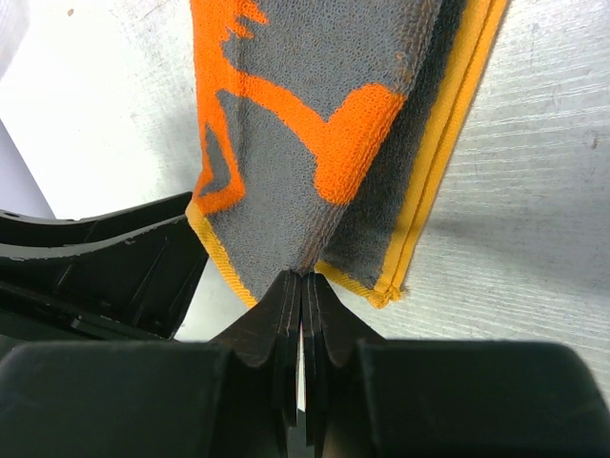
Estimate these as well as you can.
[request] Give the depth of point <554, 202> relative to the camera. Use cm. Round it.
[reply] Roughly 12 cm.
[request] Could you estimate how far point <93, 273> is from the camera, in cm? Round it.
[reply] Roughly 19 cm.
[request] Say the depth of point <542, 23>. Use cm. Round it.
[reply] Roughly 10 cm.
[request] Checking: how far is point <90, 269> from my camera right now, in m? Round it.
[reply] Roughly 0.19 m.
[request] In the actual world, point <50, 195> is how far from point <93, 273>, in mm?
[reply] Roughly 495 mm.
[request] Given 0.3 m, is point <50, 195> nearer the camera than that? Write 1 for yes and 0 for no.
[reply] 0
